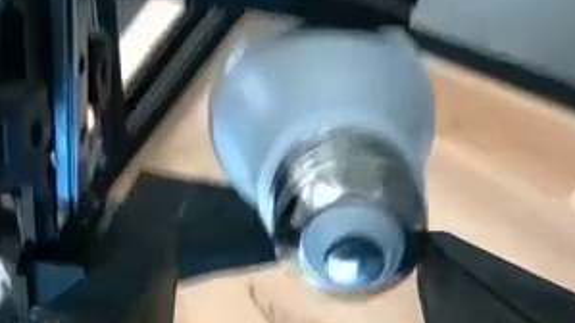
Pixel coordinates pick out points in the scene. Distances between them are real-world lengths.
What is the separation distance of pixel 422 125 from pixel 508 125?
0.32 meters

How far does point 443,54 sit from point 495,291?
430 mm

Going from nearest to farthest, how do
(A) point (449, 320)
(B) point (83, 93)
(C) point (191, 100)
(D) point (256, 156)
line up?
(A) point (449, 320) < (D) point (256, 156) < (B) point (83, 93) < (C) point (191, 100)

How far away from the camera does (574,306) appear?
0.255ft

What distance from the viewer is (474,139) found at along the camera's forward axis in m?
0.44

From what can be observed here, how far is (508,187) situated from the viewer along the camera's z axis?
413 millimetres

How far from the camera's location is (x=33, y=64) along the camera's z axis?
14.4 centimetres

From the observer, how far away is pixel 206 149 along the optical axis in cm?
59.4

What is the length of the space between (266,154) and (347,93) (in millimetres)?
21

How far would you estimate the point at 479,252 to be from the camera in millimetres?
97

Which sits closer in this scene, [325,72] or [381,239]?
[381,239]

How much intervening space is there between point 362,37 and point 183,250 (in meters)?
0.07

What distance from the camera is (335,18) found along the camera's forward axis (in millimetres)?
146

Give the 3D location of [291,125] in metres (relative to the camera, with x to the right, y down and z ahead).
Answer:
(0.000, -0.007, 0.128)

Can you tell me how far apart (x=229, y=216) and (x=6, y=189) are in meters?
0.06

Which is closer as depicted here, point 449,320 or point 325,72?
point 449,320

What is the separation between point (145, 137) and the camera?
651mm

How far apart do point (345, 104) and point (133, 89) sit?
1.906ft

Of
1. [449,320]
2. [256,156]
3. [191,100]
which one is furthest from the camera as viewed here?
[191,100]

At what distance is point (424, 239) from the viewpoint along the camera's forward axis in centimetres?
10.6

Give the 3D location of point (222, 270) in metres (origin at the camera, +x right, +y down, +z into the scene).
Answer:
(-0.019, 0.030, 0.174)

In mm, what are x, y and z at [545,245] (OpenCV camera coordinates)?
(154, 50, 383)

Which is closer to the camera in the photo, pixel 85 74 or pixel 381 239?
pixel 381 239
